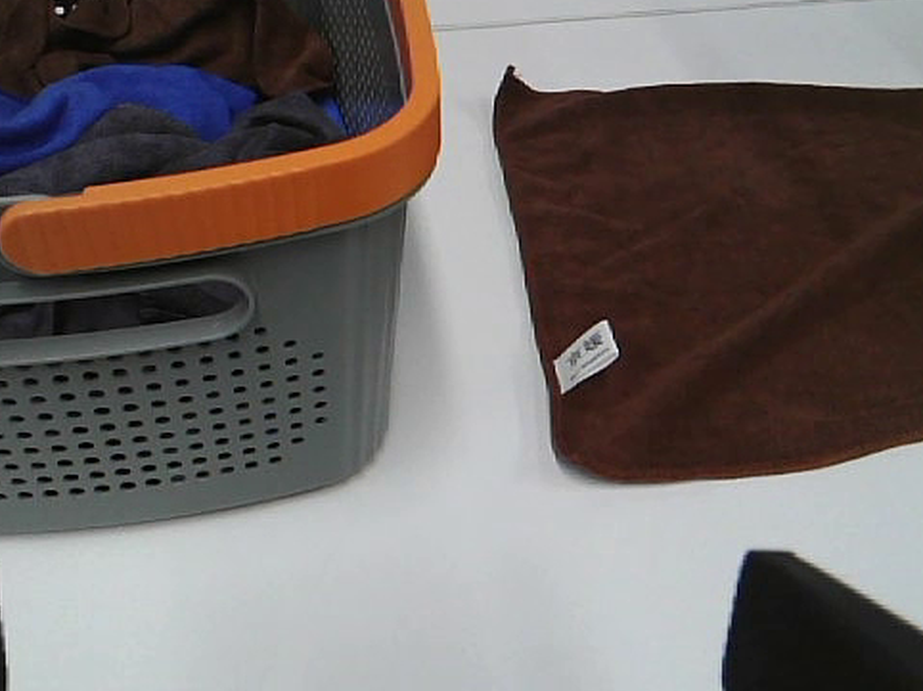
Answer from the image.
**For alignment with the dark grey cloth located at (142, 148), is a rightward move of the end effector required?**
no

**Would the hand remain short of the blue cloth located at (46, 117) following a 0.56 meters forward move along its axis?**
no

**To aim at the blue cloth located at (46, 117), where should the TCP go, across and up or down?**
left: 0.148 meters, up: 0.025 meters

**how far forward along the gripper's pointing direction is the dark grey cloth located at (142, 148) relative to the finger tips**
approximately 0.368 meters

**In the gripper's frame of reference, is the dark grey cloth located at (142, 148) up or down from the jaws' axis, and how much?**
up: 0.011 meters

